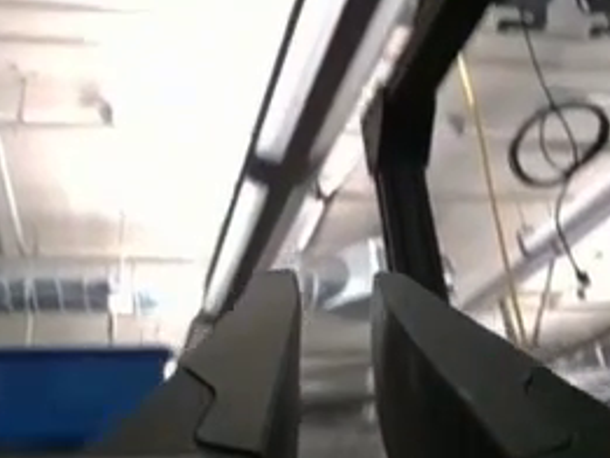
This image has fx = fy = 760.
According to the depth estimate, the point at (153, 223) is three hundred twenty-five centimetres from the camera.
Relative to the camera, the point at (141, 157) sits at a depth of two hundred eighty-one centimetres.
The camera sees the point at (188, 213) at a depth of three hundred twenty-one centimetres.
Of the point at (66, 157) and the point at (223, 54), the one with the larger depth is the point at (66, 157).
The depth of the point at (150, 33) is two hundred twenty-one centimetres.
